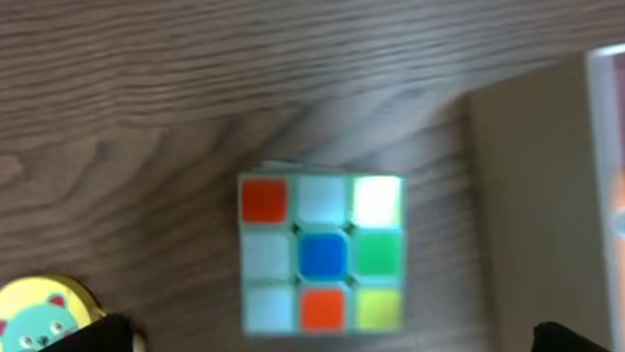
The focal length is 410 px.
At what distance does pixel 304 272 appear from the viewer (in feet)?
0.459

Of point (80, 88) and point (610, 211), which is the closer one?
point (610, 211)

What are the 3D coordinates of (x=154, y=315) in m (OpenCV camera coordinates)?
(-0.076, 0.067, 0.200)

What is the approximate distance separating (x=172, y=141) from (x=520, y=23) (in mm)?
170

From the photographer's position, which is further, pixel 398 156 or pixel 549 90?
pixel 398 156

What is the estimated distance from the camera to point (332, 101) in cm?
19.1

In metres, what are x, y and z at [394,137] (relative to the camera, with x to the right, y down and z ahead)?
(0.038, -0.018, 0.192)

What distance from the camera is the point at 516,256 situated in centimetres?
16.8

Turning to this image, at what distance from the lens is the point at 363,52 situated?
189 mm

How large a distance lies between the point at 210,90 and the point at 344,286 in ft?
0.357

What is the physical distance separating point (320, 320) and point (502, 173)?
0.320 ft

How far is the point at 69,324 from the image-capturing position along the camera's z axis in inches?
7.50

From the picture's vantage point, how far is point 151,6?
0.190m

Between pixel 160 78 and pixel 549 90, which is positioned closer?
pixel 549 90

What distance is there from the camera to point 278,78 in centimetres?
19.1

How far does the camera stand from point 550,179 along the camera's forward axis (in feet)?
0.434

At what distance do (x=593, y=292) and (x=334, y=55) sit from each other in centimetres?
13.7
